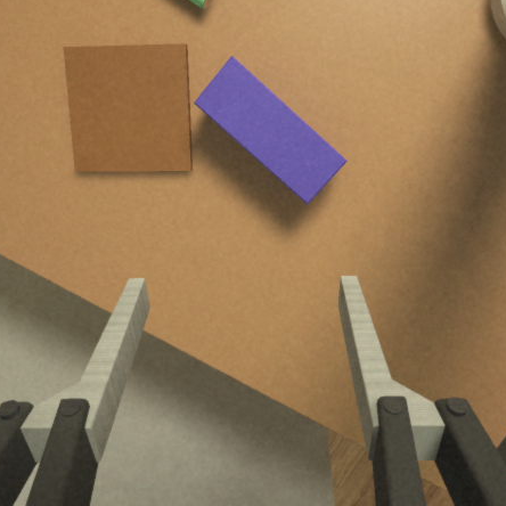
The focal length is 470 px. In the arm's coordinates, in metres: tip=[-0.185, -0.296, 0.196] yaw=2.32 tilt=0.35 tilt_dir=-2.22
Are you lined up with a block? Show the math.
Block: at (269, 130)
Spot straight below the gripper: (274, 204)
Offset right in the picture ≈ 0.000 m
Offset up in the picture ≈ 0.056 m
Picture right, in the arm's axes = (cos(yaw), sin(yaw)) = (cos(2.32), sin(2.32)) = (-0.681, 0.732)
Picture up, in the arm's axes = (-sin(yaw), cos(yaw)) = (-0.732, -0.681)
Move = offset right * picture right + offset up * picture up = 0.000 * (-0.681, 0.732) + 0.056 * (-0.732, -0.681) = (-0.041, -0.038) m
New position = tip + move = (-0.185, -0.296) + (-0.041, -0.038) = (-0.226, -0.334) m
Distance to move = sqrt((-0.041)^2 + (-0.038)^2) = 0.056 m
Lined up (within 0.02 m)? 0.056 >= 0.02, so no
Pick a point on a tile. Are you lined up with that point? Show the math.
Tile: at (129, 107)
Spot straight below the gripper: (274, 204)
Offset right in the picture ≈ -0.106 m
Offset up in the picture ≈ 0.074 m
Picture right, in the arm's axes = (cos(yaw), sin(yaw)) = (cos(2.32), sin(2.32)) = (-0.681, 0.732)
Picture up, in the arm's axes = (-sin(yaw), cos(yaw)) = (-0.732, -0.681)
Move = offset right * picture right + offset up * picture up = -0.106 * (-0.681, 0.732) + 0.074 * (-0.732, -0.681) = (0.018, -0.128) m
New position = tip + move = (-0.185, -0.296) + (0.018, -0.128) = (-0.167, -0.424) m
Distance to move = sqrt(0.018^2 + (-0.128)^2) = 0.129 m
Lined up (within 0.02 m)? 0.129 >= 0.02, so no
